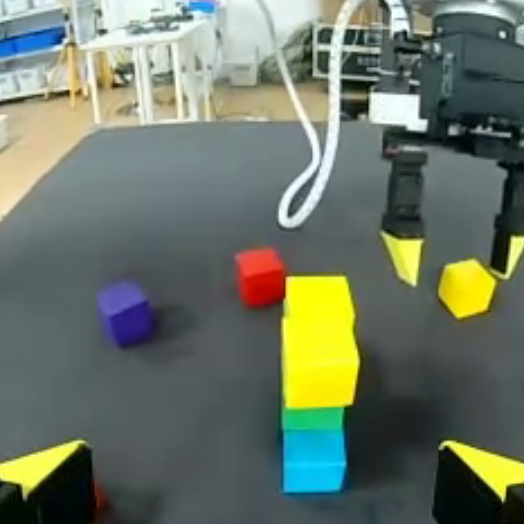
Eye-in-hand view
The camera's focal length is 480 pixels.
To drag the green cube seen at (295,417) away from the yellow cube seen at (464,288), should I pull it rightward in the picture?
Options: no | yes
no
If the arms must not cross, with one working from the image's left and the other from its right, which object goes to the right arm, the red cube seen at (259,266) or the yellow cube seen at (464,288)?
Options: the yellow cube | the red cube
the yellow cube
Suppose the purple cube seen at (124,309) and a cup placed at the exact middle of the image trade positions. Which way does the purple cube seen at (124,309) travel, right or left?
Options: right | left
right
In a nearest-first ordering of the green cube seen at (295,417) and the yellow cube seen at (464,288) by distance from the camera, would placing the yellow cube seen at (464,288) second be correct or wrong?
Options: correct | wrong
correct
Turn the image a quarter turn counterclockwise. Which of the green cube seen at (295,417) or the red cube seen at (259,266) would then be further left?
Options: the red cube | the green cube
the red cube
Which edge should a side-to-side scan start from, left or right, if the purple cube seen at (124,309) is meant to come ahead of the red cube seen at (259,266)?
Options: right | left
left
